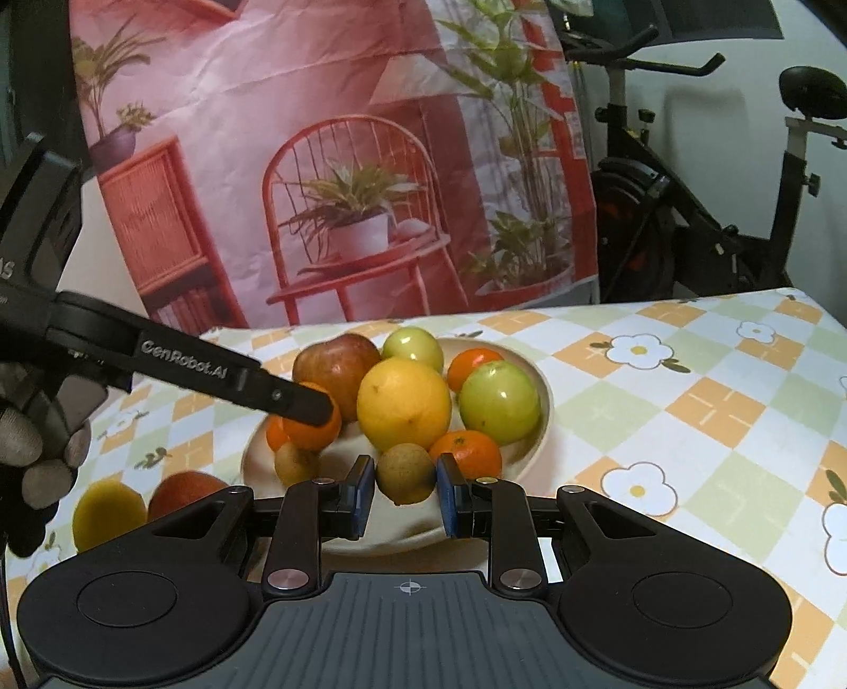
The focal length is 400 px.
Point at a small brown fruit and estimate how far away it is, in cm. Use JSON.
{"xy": [406, 473], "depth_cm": 12.8}
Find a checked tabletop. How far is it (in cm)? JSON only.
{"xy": [688, 402], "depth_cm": 20.6}
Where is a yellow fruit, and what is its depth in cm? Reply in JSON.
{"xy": [108, 509], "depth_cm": 18.6}
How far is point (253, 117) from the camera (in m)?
0.67
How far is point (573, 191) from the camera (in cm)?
99.3
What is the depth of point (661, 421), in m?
0.20
